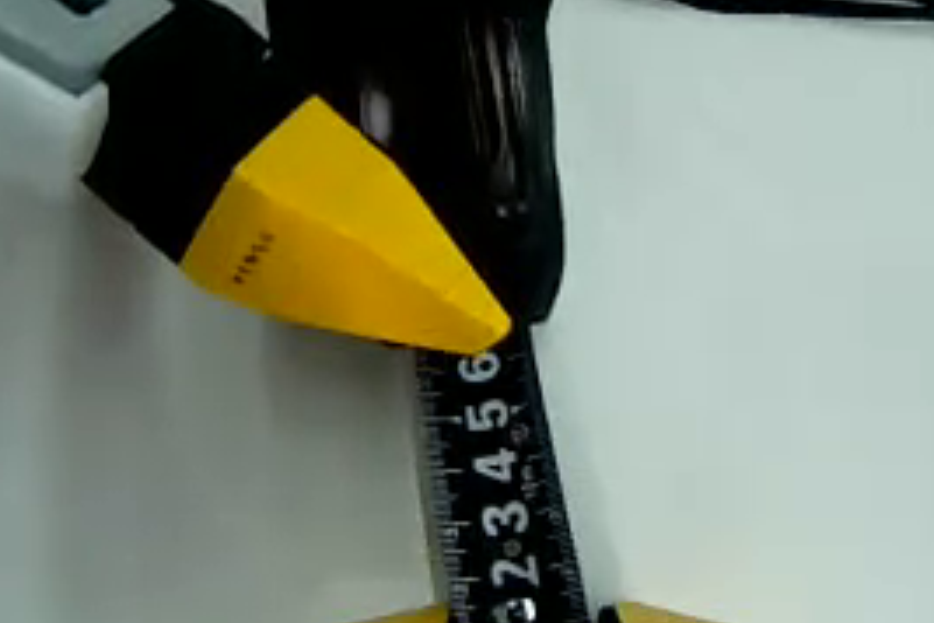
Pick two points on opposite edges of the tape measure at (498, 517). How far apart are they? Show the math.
True size ~ 2.3 cm
Edge pixels: (432, 533), (565, 503)
Apparent size = sqrt((565 - 432)**2 + (533 - 503)**2) = 136 px
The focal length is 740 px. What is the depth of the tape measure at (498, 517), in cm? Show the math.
Depth = focal length * true size / apparent size = 740 * 2.3 / 136 = 12.5 cm
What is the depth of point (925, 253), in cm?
15.7
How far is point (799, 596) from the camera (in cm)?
12.3
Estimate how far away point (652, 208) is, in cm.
16.6
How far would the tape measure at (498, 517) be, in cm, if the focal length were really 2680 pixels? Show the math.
Depth = focal length * true size / apparent size = 2680 * 2.3 / 136 = 45.3 cm
